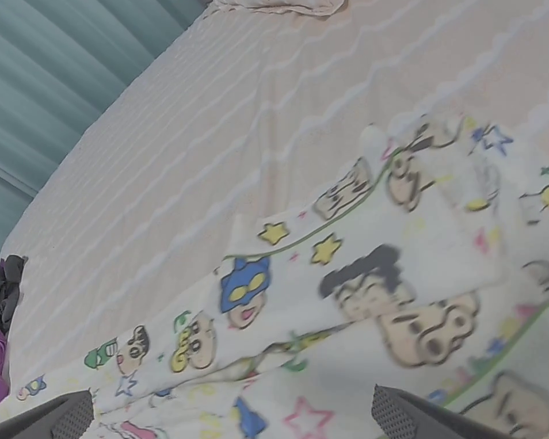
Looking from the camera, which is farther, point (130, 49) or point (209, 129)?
point (130, 49)

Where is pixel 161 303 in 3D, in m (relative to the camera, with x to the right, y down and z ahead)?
(-0.109, 0.082, 0.270)

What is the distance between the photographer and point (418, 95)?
242 millimetres

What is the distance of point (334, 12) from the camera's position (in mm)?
410

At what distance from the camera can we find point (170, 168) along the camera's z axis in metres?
0.412

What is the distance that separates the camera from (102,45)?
117.3 cm

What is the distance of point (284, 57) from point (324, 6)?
0.432 ft

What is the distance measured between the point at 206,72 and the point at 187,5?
1.099 meters

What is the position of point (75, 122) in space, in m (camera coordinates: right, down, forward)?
(-1.010, -0.532, 1.308)

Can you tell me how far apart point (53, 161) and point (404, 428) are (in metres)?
1.832

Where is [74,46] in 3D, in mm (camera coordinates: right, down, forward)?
(-905, -849, 1114)

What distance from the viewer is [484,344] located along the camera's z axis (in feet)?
0.359

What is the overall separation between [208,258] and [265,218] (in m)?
0.067

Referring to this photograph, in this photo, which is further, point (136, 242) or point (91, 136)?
point (91, 136)

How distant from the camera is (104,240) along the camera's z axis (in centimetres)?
41.8

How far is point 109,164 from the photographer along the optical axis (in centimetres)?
62.9

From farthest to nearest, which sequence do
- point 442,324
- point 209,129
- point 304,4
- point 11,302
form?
point 11,302
point 304,4
point 209,129
point 442,324

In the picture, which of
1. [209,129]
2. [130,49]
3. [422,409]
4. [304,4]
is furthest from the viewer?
[130,49]

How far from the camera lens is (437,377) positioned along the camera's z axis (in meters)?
0.113

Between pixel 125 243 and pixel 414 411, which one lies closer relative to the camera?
pixel 414 411

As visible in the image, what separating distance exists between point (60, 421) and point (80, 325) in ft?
1.156

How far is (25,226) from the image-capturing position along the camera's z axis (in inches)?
39.91

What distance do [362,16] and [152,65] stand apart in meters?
0.990
